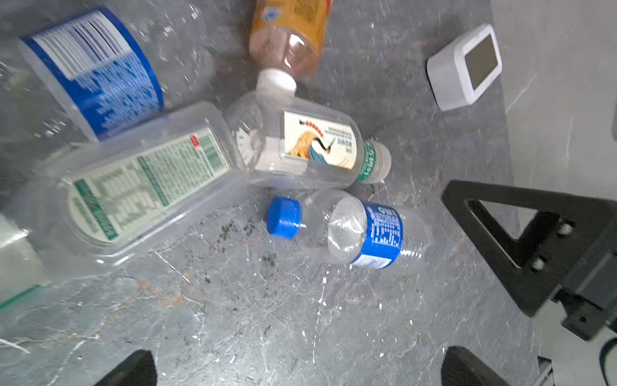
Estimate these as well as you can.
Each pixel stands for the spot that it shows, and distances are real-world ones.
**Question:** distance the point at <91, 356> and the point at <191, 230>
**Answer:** 9.0cm

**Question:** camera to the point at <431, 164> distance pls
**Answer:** 41.7cm

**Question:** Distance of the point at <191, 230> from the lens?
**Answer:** 21.5cm

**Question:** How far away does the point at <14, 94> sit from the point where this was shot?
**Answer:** 12.7cm

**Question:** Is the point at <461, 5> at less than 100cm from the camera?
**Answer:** Yes

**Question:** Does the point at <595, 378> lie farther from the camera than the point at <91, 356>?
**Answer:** Yes

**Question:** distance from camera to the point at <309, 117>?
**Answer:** 21.0cm

